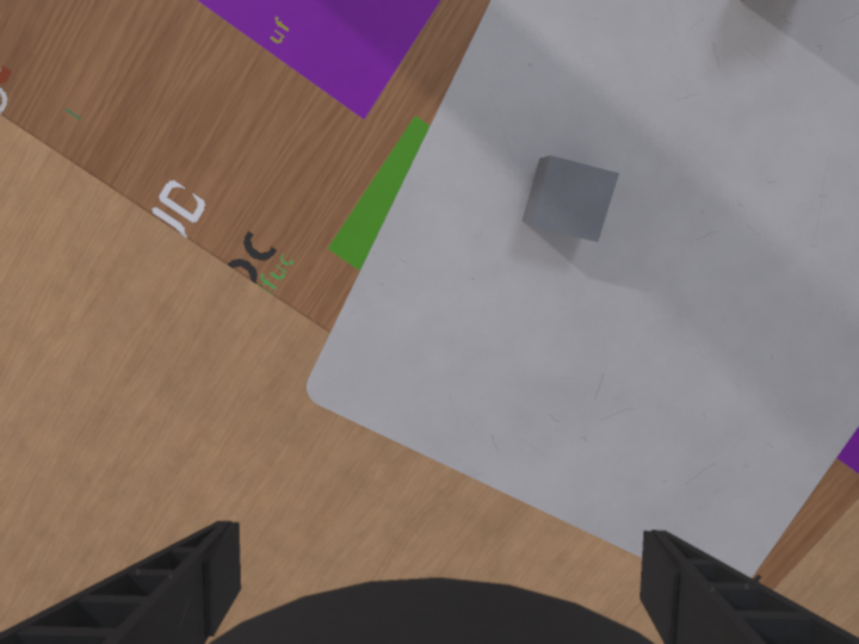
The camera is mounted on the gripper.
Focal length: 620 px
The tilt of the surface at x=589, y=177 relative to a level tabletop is 0°.
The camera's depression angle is 77°.
